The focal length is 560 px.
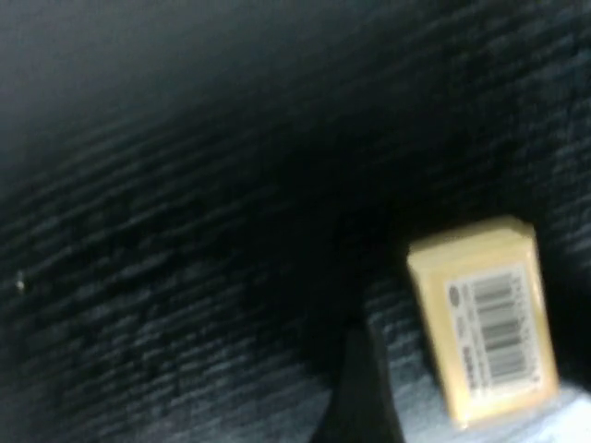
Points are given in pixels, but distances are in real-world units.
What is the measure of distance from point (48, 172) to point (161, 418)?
0.065 meters

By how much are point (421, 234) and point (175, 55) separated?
6.8cm

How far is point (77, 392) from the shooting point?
0.137m

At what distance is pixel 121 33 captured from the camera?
0.123m

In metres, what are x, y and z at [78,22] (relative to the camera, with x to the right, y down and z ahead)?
(-0.046, -0.045, 0.121)

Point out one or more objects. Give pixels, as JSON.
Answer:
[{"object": "pale-yellow eraser", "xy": [486, 318]}]

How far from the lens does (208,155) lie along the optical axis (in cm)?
12.7

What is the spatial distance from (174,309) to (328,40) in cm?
7.1

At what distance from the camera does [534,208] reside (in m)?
0.129

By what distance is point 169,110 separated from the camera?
12.5 cm

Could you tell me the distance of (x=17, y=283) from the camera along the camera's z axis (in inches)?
5.21

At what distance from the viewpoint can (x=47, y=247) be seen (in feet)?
0.429

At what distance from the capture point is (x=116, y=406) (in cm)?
13.8

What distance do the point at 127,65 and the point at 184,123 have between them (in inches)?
0.68

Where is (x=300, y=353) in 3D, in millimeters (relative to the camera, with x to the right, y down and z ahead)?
(2, 30, 135)
